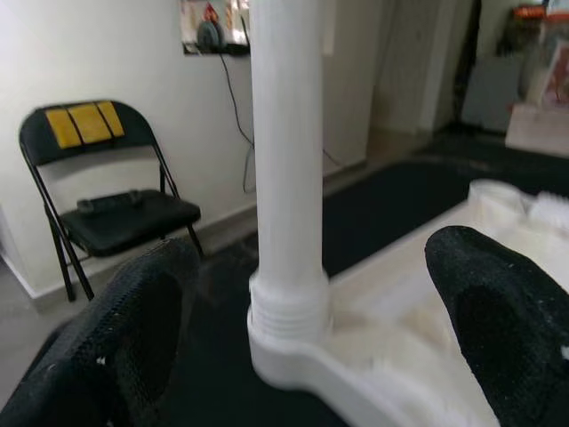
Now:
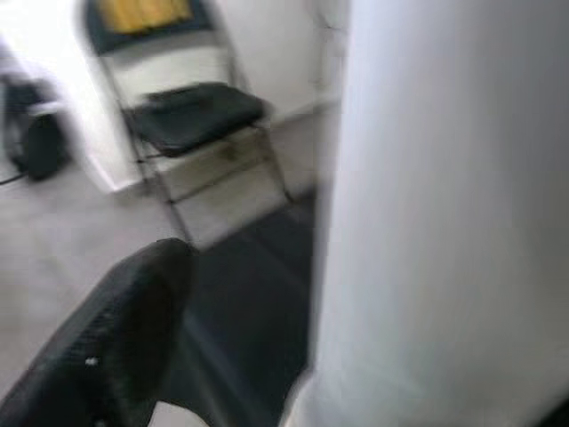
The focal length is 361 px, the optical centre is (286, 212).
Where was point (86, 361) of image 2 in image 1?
on the gripper
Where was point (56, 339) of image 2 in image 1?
on the gripper
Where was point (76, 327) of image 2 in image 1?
on the gripper
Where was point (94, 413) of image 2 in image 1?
on the gripper
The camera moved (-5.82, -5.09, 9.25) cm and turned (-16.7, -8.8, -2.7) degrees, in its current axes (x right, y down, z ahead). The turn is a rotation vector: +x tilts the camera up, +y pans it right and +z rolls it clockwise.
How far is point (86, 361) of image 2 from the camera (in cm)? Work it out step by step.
Match in image 1: it moves with the camera, so can't triangulate
Estimated depth ≈ 5.8 cm
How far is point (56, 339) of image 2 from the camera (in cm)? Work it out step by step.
Match in image 1: it moves with the camera, so can't triangulate
Estimated depth ≈ 6.2 cm
